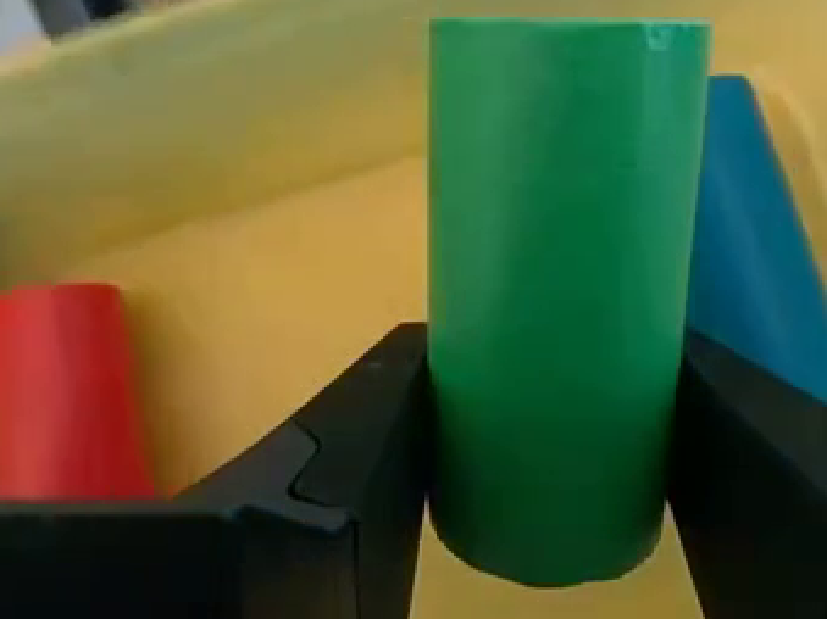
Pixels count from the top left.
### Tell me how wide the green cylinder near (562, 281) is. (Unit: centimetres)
approximately 2.7 cm

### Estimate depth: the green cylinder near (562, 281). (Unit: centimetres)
approximately 7.7 cm

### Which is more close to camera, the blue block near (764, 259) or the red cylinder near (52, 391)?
the blue block

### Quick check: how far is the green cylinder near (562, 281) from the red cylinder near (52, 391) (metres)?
approximately 0.116 m

